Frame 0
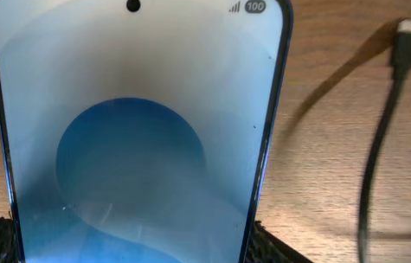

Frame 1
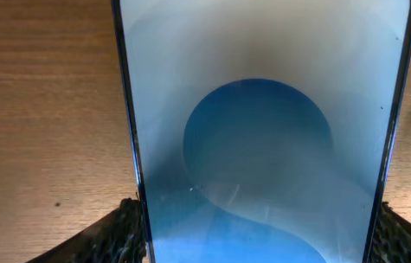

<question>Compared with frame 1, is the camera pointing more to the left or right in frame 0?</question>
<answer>right</answer>
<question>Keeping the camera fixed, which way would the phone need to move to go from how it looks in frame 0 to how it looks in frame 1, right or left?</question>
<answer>right</answer>
